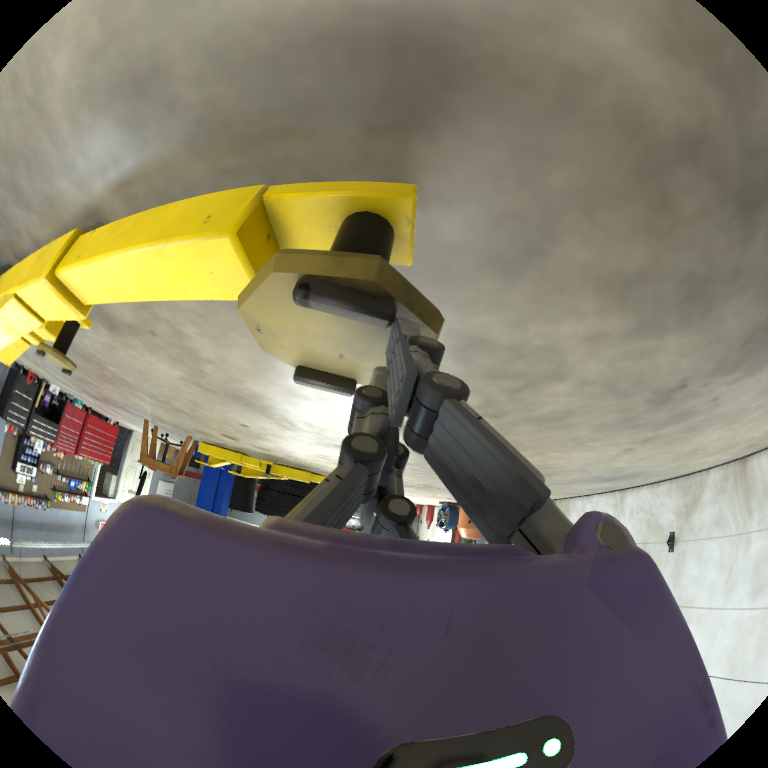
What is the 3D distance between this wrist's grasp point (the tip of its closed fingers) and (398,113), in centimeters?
24.0

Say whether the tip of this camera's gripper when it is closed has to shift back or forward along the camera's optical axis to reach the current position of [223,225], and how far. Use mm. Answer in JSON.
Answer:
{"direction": "forward", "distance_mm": 38}

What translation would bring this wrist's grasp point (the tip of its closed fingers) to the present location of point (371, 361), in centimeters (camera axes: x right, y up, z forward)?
(-1.0, 2.2, 5.6)

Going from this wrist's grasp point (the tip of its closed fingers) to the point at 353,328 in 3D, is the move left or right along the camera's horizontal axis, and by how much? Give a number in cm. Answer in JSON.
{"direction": "left", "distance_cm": 1.9}

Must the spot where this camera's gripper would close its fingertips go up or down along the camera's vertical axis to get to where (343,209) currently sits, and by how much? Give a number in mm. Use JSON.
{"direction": "up", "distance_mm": 150}

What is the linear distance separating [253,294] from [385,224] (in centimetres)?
12.4

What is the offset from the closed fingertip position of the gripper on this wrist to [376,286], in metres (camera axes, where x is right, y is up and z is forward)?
(-0.005, 0.052, -0.013)

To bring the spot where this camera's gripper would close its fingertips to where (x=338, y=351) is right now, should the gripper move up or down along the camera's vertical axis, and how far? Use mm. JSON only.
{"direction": "up", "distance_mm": 29}

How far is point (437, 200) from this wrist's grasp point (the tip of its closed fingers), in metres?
0.232

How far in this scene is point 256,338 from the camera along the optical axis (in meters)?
0.196

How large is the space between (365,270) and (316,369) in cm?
11.4

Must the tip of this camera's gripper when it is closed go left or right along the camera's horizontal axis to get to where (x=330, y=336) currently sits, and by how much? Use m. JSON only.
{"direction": "left", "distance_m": 0.034}

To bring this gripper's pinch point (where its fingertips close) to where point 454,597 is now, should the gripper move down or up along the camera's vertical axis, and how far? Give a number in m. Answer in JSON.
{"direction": "down", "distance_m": 0.016}

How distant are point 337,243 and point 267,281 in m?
0.084

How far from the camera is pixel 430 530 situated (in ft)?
25.220

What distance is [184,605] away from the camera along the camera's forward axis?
17 millimetres

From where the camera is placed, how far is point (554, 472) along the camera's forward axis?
1465 millimetres

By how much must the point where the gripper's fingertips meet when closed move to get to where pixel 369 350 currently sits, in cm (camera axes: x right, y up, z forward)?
(-1.0, 2.8, 4.3)

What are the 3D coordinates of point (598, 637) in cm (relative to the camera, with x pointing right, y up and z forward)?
(2.5, -3.0, 1.9)

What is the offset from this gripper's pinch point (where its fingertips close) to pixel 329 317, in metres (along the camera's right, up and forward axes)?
(-0.032, 0.044, 0.016)
